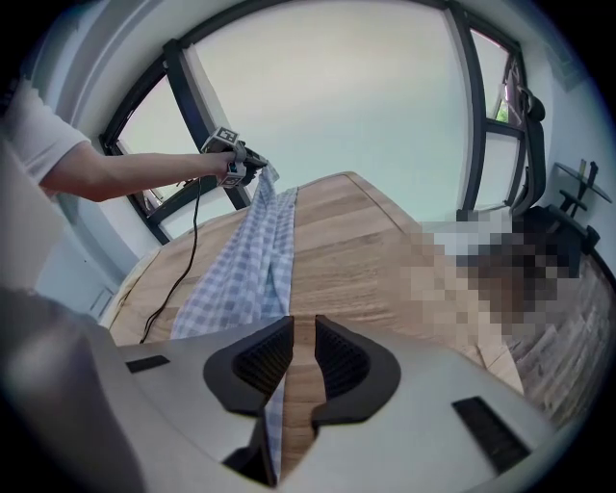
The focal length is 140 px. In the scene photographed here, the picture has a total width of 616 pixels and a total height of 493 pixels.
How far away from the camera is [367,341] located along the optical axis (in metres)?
0.064

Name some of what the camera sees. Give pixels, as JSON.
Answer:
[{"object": "black cable", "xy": [192, 260]}, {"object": "cloth", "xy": [244, 261]}]

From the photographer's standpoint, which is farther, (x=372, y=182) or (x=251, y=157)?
(x=372, y=182)

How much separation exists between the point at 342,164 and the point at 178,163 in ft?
2.591

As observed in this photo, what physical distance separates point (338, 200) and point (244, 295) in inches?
10.66

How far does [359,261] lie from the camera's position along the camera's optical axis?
0.178 m

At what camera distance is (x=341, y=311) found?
13.8cm

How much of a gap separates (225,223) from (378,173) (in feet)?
2.905

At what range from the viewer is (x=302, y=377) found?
0.327ft

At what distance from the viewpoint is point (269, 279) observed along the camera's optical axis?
0.626ft

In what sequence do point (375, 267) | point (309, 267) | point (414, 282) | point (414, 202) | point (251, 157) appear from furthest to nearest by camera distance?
1. point (414, 202)
2. point (251, 157)
3. point (309, 267)
4. point (375, 267)
5. point (414, 282)

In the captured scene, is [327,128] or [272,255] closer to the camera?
[272,255]

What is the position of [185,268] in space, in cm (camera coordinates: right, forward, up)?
(-31.9, 32.2, -6.4)

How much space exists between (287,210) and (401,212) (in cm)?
25.0

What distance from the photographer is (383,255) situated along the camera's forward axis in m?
0.172

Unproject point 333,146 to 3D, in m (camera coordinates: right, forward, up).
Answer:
(0.159, 0.715, 0.540)

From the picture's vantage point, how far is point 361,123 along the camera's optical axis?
0.627m

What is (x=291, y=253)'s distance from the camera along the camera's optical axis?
0.742 feet
